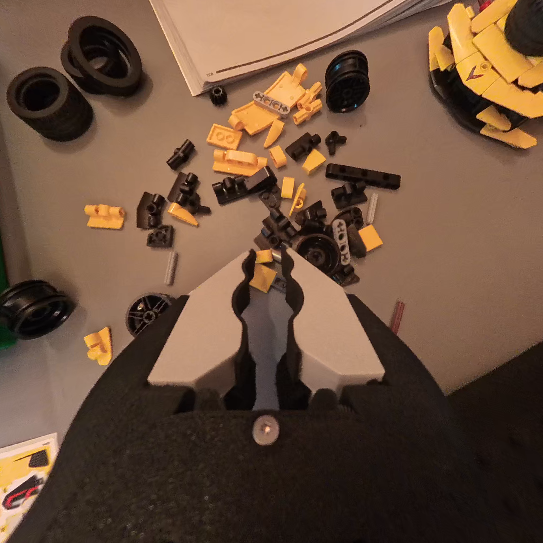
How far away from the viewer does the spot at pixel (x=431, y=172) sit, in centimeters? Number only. 17.5
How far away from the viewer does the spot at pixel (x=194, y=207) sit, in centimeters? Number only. 16.1
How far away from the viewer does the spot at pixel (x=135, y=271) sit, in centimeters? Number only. 16.2
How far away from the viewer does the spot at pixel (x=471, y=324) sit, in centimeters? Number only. 15.8
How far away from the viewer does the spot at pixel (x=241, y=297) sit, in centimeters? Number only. 10.0
